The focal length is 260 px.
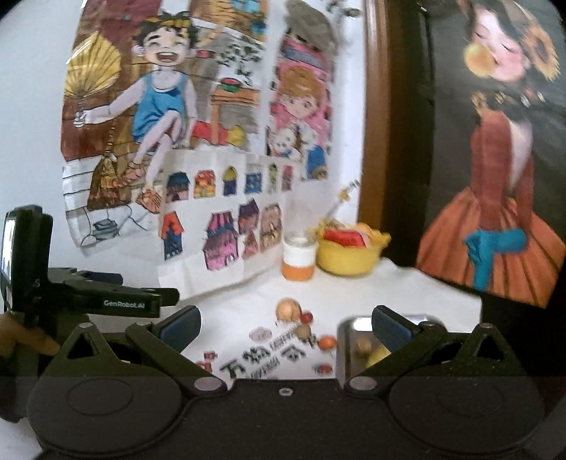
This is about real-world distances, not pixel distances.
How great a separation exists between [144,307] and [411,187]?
0.91 m

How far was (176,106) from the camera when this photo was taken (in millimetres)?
351

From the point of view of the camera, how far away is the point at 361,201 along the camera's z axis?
77.5 cm

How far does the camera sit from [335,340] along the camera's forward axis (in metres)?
0.40

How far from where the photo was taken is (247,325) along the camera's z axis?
1.516 ft

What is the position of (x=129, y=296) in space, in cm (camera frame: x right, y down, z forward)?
(-12.7, 4.2, 18.6)

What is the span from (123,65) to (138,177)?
0.18 metres

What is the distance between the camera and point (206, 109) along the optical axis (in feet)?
1.30

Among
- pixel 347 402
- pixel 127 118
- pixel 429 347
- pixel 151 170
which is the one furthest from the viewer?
pixel 151 170

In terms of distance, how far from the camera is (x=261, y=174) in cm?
53.2

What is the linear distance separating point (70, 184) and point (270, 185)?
398 mm

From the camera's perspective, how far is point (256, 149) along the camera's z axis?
509 millimetres

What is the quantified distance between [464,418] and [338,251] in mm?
587

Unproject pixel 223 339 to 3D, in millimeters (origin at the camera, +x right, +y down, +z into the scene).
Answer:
(-106, 160, 418)

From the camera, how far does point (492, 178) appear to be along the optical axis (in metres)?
0.66

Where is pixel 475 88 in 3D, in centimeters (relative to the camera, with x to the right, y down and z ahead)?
(64.9, -53.1, 60.4)

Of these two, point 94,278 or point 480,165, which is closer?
point 94,278

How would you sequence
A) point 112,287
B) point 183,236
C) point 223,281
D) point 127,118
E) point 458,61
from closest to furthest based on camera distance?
1. point 112,287
2. point 127,118
3. point 183,236
4. point 223,281
5. point 458,61

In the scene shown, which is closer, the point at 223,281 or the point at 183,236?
the point at 183,236

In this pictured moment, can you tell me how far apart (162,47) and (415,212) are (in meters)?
0.90

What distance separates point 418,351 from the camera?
0.07 m

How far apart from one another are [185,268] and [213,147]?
0.22 metres

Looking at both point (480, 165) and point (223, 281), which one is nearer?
point (223, 281)
